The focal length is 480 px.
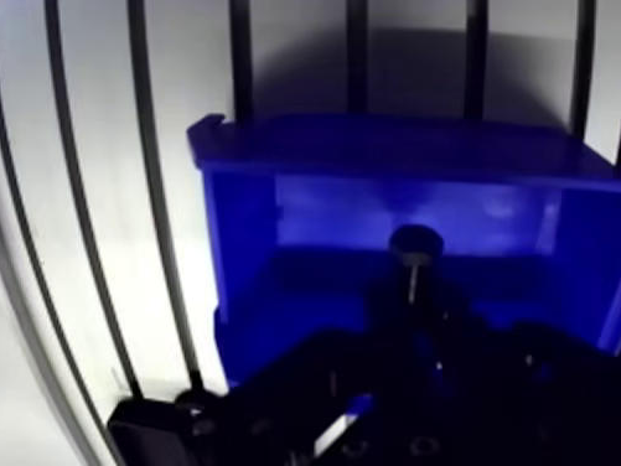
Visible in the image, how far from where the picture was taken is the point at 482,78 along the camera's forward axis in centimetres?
18.9

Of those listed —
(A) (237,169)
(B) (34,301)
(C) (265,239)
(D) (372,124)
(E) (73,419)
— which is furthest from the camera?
(E) (73,419)

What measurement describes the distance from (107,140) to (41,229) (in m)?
0.079

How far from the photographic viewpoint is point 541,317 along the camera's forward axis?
0.204 meters

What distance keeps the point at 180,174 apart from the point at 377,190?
0.310ft

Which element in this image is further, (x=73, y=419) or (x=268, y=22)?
(x=73, y=419)

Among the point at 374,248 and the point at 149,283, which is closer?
the point at 374,248

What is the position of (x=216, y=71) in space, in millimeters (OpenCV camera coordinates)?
(-42, -72, 200)

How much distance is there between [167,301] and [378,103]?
158mm

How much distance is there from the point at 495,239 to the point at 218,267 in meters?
0.128

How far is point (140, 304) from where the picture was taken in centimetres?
26.5

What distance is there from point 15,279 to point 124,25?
0.188 m

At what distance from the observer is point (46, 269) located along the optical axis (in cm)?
26.4

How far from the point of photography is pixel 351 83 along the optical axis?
0.199 meters

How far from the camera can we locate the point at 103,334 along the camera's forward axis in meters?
0.282

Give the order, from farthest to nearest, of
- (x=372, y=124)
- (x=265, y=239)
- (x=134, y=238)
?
(x=134, y=238)
(x=265, y=239)
(x=372, y=124)

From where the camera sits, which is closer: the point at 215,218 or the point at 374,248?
the point at 215,218

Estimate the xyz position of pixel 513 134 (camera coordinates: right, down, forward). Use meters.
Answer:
(0.081, -0.040, 0.176)

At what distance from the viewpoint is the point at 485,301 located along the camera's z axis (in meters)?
0.224

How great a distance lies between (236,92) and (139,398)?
226 millimetres

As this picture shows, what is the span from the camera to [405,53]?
186 millimetres

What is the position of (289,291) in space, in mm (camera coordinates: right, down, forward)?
(-10, 28, 230)

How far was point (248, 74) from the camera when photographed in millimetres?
205
